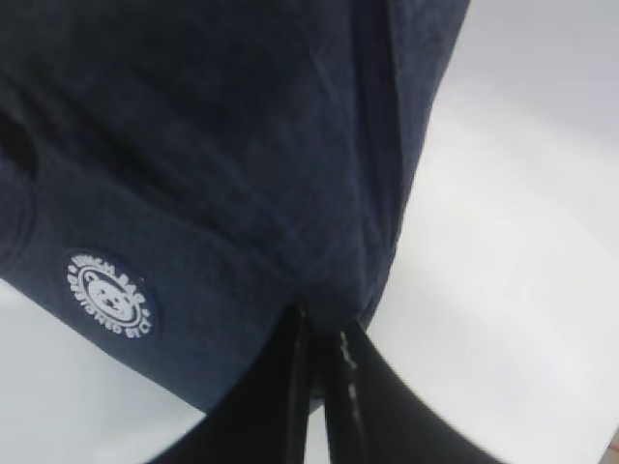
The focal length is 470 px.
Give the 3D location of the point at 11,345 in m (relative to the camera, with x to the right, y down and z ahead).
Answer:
(-0.147, 0.064, 0.236)

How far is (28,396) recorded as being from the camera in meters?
0.23

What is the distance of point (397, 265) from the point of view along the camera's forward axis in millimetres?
256

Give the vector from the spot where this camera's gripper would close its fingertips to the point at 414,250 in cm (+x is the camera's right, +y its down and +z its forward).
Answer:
(5.4, -1.7, 13.9)

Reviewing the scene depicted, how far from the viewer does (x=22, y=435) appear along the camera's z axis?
22.2 centimetres

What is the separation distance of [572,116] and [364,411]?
28.4cm

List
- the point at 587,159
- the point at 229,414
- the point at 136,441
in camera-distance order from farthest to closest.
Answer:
the point at 587,159, the point at 136,441, the point at 229,414

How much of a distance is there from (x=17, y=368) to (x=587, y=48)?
0.38 m

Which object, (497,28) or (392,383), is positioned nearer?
(392,383)

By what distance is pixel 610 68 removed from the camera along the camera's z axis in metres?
0.31

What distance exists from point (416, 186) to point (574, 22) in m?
0.17

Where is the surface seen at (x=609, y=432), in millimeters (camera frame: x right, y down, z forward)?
(143, 103, 227)

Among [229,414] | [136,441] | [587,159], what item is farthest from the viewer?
[587,159]

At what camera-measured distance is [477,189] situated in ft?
0.90

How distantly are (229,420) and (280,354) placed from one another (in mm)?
22

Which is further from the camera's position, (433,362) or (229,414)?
(433,362)

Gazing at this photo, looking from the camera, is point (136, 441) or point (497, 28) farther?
point (497, 28)

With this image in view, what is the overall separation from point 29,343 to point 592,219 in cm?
30.4

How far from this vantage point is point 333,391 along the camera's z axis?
92 mm

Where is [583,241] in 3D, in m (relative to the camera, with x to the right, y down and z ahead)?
(0.151, 0.014, 0.264)

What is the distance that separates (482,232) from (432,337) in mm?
66

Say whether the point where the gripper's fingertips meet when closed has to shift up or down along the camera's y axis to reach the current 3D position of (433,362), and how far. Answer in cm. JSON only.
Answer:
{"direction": "down", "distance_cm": 3.8}

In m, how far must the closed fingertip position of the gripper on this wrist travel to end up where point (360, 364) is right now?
0.03

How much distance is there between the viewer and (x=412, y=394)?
3.13 inches

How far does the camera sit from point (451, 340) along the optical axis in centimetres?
24.2

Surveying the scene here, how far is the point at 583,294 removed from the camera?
25.3 centimetres

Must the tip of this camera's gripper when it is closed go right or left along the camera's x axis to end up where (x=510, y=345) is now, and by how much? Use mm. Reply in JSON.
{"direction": "right", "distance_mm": 98}
